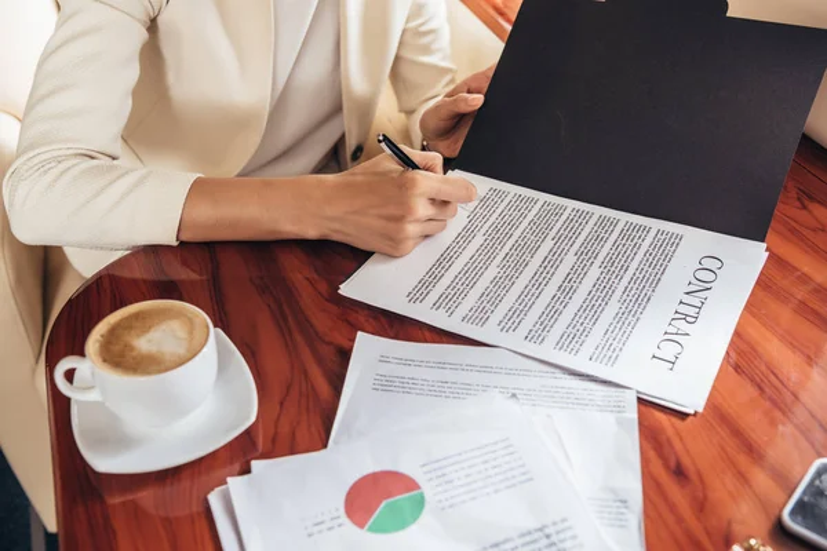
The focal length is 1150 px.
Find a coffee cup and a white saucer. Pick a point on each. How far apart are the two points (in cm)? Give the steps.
Coffee cup: pixel (146, 362), depth ≈ 81.3 cm
White saucer: pixel (174, 438), depth ≈ 84.1 cm
Offset across the image ≈ 5.9 cm
Depth offset = 84.1 - 81.3 = 2.8 cm
Straight-line distance = sqrt(offset across the image^2 + depth offset^2) = sqrt(5.9^2 + 2.8^2) = 6.5 cm
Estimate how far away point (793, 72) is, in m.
1.046
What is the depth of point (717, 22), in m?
1.074
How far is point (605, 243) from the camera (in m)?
1.027
